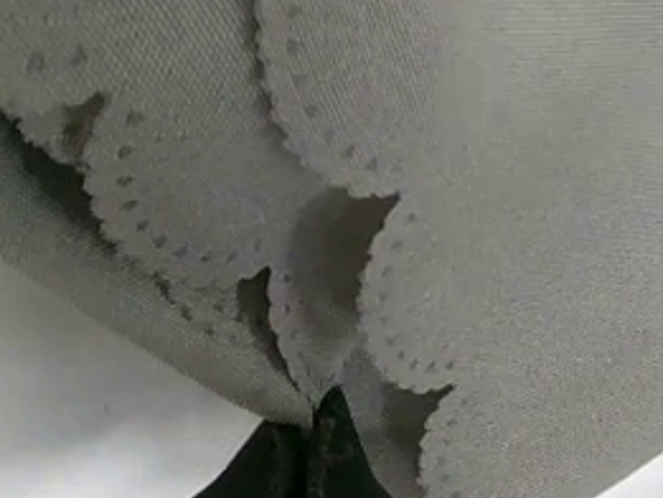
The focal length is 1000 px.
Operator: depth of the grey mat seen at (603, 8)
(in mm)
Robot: 135 millimeters.
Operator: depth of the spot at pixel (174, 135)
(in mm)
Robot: 122 millimeters.
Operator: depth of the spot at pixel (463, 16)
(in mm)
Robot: 127 millimeters.
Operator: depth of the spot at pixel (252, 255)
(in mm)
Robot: 135 millimeters.
